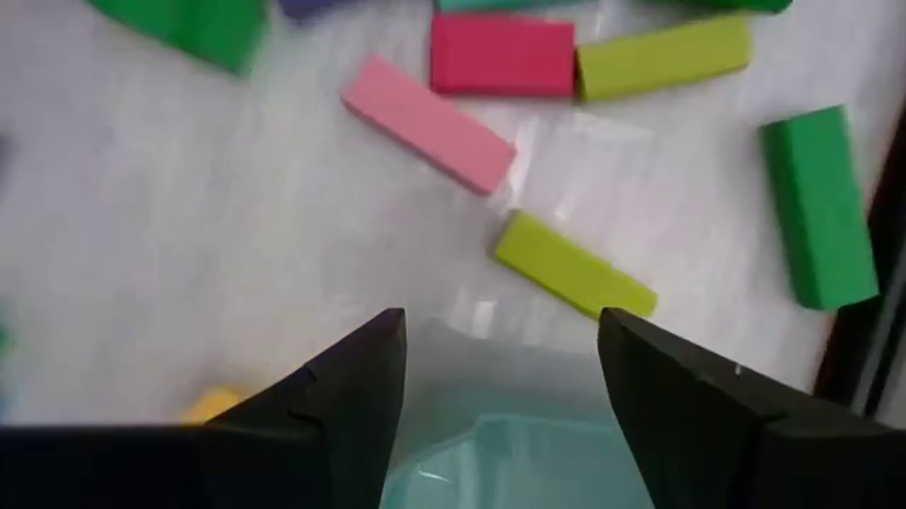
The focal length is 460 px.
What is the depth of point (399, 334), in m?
0.101
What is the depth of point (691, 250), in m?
0.222
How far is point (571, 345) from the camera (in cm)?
22.2
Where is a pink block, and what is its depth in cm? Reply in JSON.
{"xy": [431, 125], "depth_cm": 19.5}
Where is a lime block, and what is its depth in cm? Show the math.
Pixel: (574, 265)
Opposite edges: (504, 231), (645, 316)
Span in the image = √((645 − 504)² + (316 − 231)²) = 165 px
Actual span ≈ 7.4 cm
Distance = focal length × actual span / span in the image = 460 × 7.4 / 165 = 20.6 cm
